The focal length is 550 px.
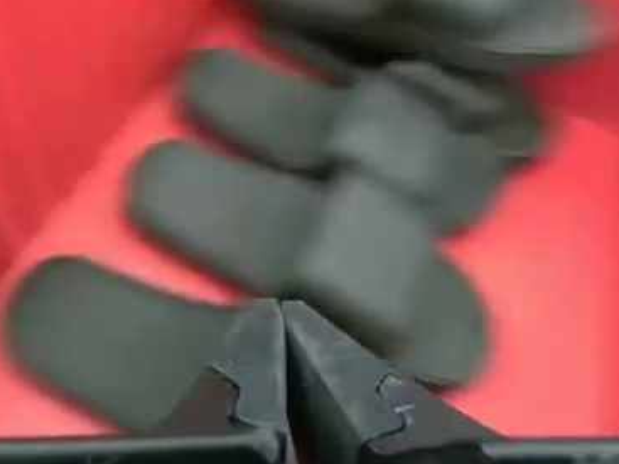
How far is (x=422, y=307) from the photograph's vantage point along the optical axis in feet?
1.14

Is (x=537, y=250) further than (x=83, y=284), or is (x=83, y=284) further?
(x=537, y=250)

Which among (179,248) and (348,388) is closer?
(348,388)

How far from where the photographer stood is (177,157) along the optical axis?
1.220ft

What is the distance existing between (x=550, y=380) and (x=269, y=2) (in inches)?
13.64

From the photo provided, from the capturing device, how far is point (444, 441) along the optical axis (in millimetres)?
59

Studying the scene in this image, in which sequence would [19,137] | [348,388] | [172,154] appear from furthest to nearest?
[172,154] → [19,137] → [348,388]

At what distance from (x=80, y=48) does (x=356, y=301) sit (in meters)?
0.21

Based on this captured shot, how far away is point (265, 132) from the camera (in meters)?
0.40

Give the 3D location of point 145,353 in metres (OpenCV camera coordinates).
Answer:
(-0.094, 0.070, 0.303)

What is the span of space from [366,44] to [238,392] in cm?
39.3

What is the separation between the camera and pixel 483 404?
36.2 centimetres

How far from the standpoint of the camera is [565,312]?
1.344 feet

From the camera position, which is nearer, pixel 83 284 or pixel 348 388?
pixel 348 388

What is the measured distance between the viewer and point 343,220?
0.32 m

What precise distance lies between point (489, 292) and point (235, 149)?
20.7cm

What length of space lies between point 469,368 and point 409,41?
22.0cm

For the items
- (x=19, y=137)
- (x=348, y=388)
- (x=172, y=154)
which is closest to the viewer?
(x=348, y=388)

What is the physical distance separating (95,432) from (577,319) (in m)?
0.33

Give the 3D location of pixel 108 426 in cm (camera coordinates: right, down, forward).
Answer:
(-10.9, 10.6, 28.6)

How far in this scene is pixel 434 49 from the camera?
0.39m

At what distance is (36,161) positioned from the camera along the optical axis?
30.3cm

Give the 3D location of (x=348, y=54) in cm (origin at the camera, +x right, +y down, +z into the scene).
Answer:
(2.9, -14.1, 44.0)
